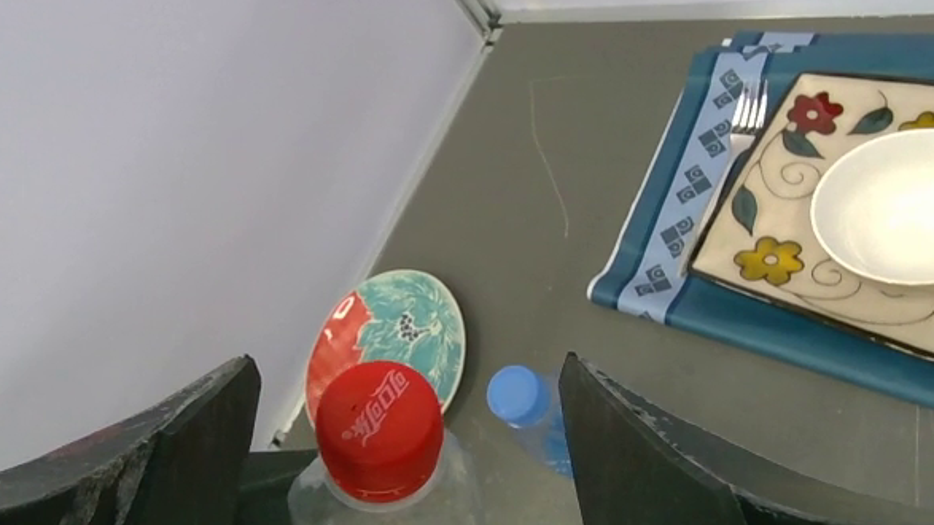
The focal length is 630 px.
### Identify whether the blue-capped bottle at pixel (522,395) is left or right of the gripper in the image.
right

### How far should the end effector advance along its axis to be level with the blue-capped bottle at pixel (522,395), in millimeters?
97 mm

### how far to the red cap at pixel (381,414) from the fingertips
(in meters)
0.013 m

